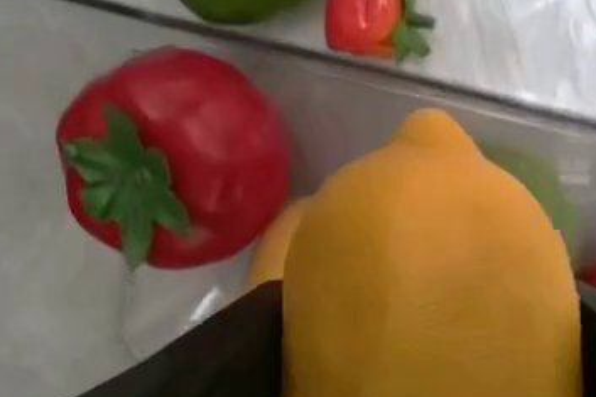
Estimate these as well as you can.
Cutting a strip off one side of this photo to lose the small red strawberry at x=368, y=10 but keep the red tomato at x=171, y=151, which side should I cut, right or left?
right
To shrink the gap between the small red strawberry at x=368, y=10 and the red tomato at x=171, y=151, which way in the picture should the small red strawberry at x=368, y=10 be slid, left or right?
left
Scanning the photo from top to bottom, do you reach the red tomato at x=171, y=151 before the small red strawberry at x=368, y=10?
no
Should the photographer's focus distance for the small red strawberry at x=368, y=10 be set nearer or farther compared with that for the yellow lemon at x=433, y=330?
farther
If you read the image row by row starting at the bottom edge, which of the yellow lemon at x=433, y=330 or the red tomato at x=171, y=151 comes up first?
the yellow lemon
